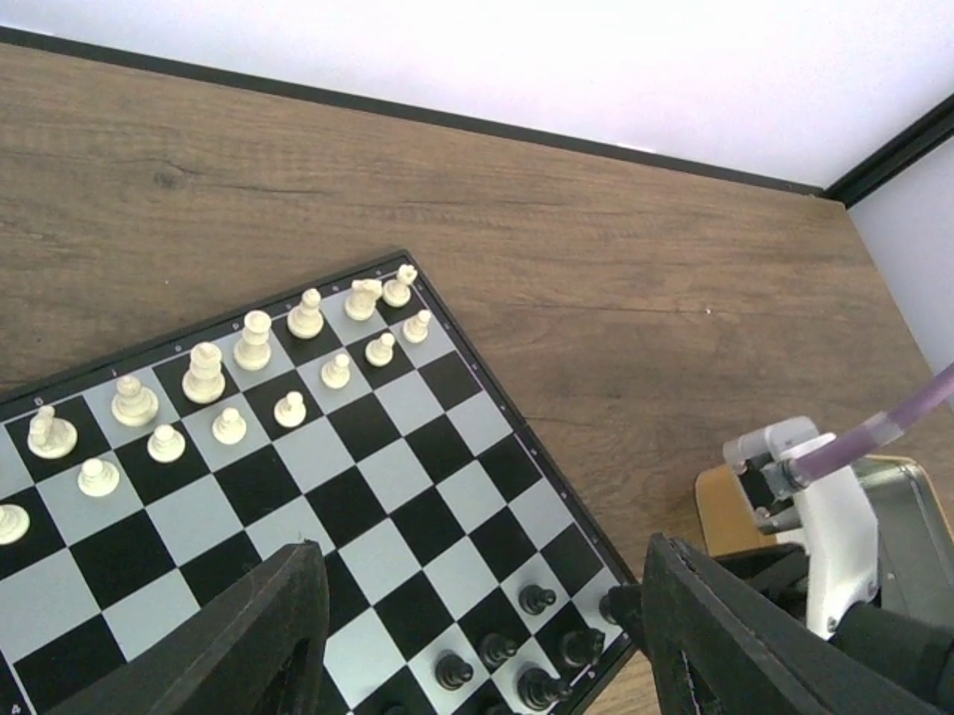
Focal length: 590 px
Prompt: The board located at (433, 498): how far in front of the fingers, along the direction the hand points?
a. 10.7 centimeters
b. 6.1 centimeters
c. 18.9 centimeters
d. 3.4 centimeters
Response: c. 18.9 centimeters

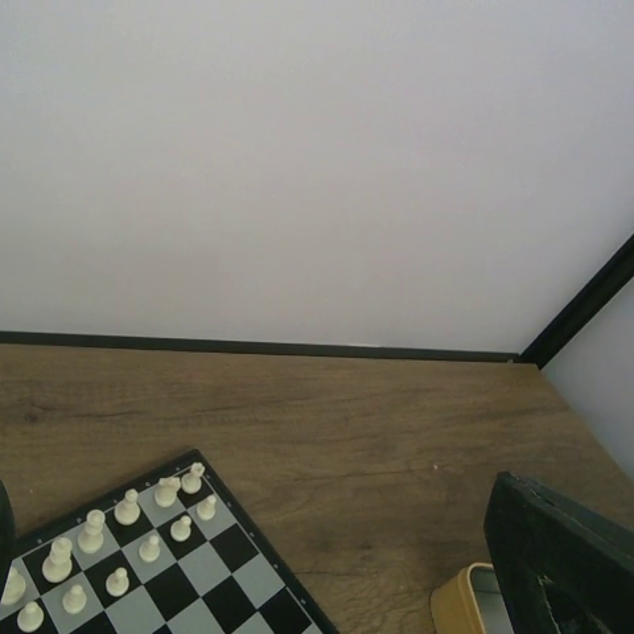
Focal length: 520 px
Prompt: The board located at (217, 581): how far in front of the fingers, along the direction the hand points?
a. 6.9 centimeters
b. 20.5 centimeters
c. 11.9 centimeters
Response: b. 20.5 centimeters

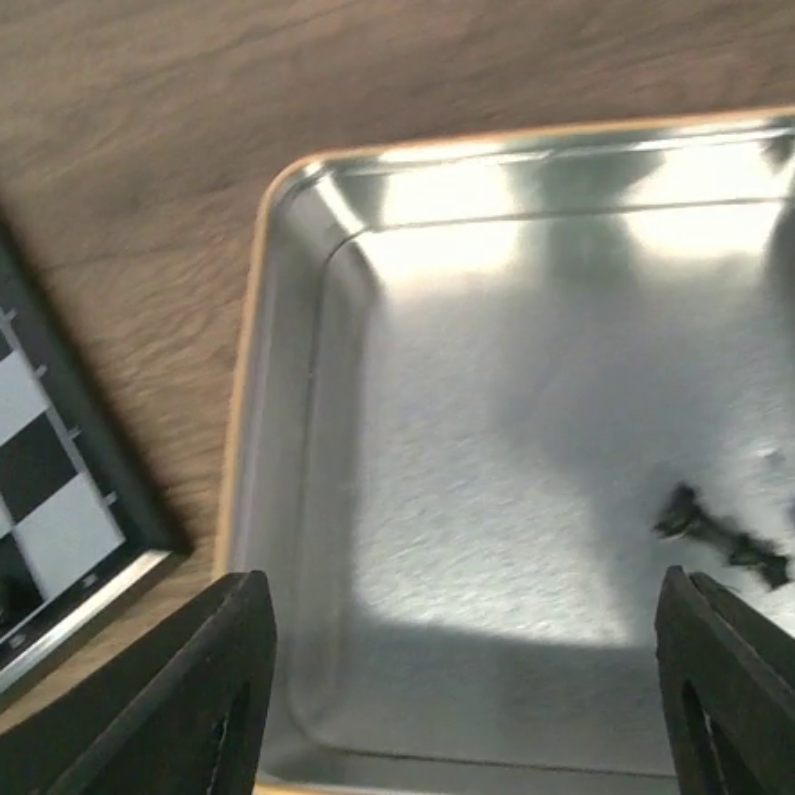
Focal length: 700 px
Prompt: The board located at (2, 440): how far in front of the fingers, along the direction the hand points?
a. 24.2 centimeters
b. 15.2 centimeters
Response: b. 15.2 centimeters

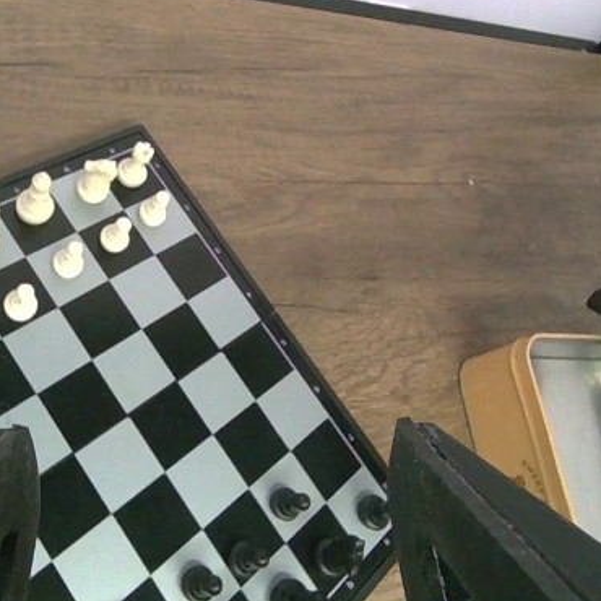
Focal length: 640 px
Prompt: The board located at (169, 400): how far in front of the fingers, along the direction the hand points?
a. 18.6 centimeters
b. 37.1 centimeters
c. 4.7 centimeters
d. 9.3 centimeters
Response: a. 18.6 centimeters

